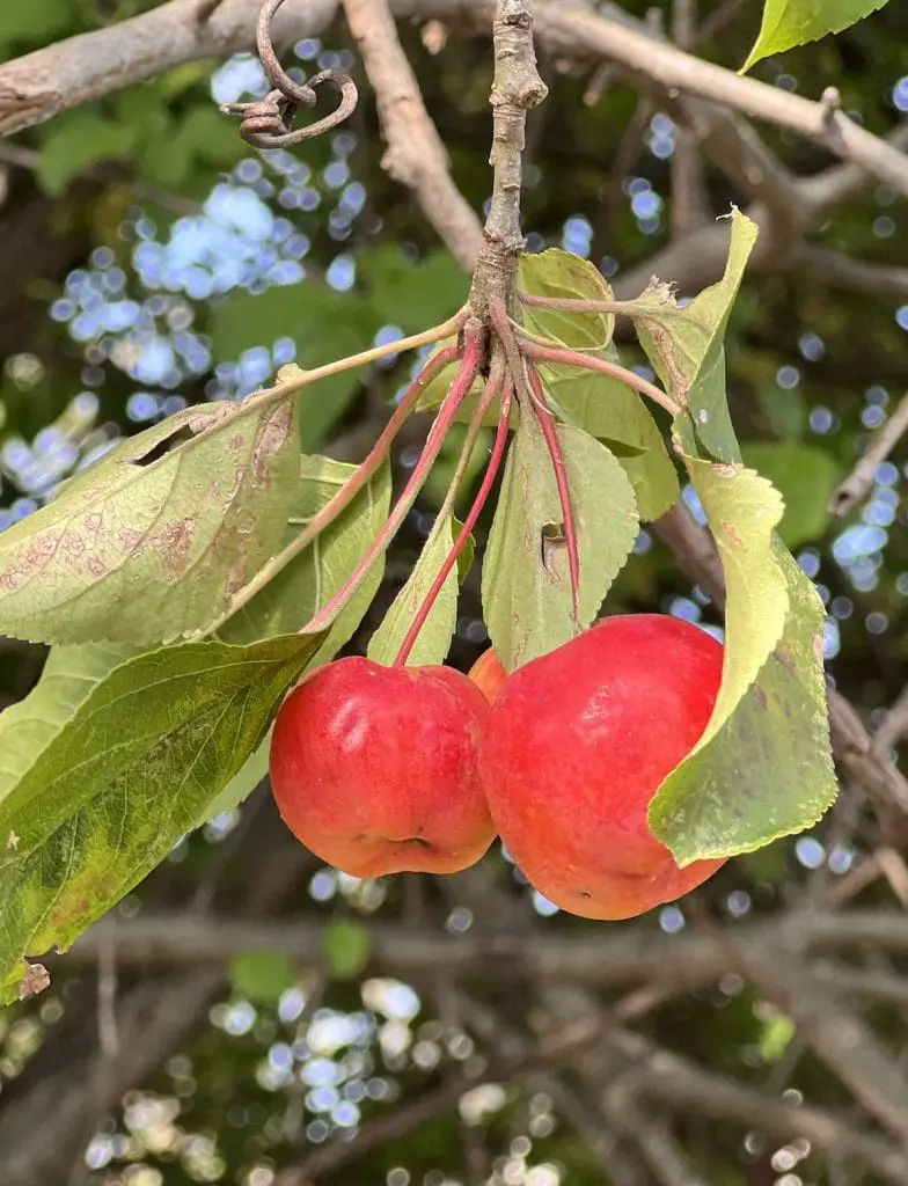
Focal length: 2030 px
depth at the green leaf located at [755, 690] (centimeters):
20.9
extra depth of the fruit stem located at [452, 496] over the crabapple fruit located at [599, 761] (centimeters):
3.8
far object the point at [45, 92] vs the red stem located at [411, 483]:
point at [45, 92]
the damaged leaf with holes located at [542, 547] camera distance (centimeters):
26.6
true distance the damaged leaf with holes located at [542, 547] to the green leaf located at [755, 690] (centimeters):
6.2
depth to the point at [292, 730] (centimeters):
24.3
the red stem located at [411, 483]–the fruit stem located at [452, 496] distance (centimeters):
0.9
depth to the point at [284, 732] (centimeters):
24.5
